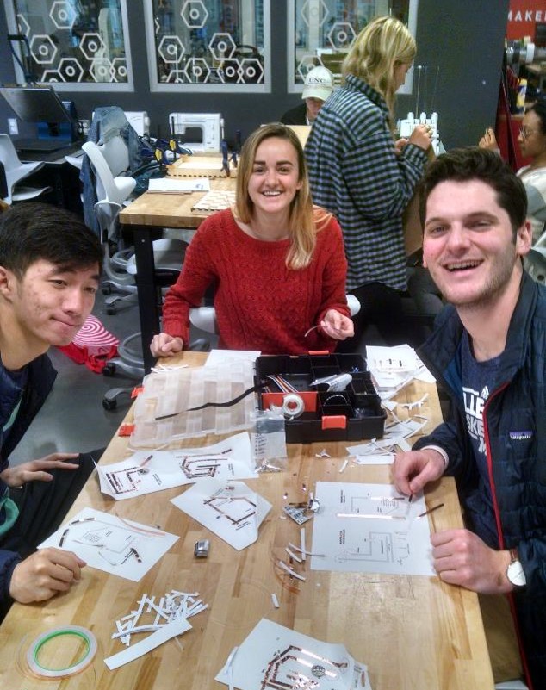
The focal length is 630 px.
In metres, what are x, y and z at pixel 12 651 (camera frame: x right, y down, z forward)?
(-0.39, 0.46, 0.94)

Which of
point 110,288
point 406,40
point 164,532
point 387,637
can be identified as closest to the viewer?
point 387,637

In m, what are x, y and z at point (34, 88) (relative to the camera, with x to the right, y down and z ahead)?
(-1.84, -1.98, 4.85)

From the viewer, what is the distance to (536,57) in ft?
17.0

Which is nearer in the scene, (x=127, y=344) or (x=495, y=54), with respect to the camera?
(x=127, y=344)

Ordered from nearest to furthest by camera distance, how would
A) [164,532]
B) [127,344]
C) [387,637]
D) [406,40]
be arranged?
1. [387,637]
2. [164,532]
3. [406,40]
4. [127,344]

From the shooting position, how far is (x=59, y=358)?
3.58 m

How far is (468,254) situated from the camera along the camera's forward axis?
1247mm

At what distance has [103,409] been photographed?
3.05m

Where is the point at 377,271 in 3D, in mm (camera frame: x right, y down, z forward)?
(447, -313, 2686)

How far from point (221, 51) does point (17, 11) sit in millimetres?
1840

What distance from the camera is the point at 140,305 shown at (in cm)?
306

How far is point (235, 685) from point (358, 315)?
194 centimetres

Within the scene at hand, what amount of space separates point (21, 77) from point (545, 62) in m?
4.51

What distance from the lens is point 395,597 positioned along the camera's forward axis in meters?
1.04

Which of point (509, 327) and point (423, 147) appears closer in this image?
point (509, 327)

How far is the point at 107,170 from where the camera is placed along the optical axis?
11.5 feet

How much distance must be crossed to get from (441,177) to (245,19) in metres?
4.70

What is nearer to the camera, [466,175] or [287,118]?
[466,175]

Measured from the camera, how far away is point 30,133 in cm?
580

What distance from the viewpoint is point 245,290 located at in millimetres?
2061

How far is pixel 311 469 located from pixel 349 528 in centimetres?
19

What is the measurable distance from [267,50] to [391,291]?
11.3 ft
